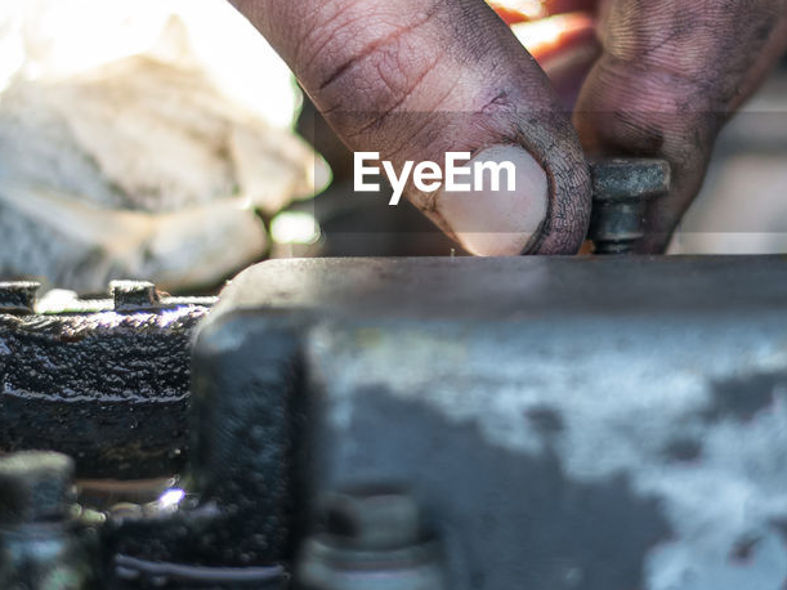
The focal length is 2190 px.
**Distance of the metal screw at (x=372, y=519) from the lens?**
27.4 cm.

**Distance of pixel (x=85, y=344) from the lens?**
33.0 cm.

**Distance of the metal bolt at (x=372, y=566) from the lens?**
27.0 cm.

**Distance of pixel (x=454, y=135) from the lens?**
37.0 cm.

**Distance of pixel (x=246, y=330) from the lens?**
29.2 cm.

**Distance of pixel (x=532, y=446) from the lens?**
28.3 cm.

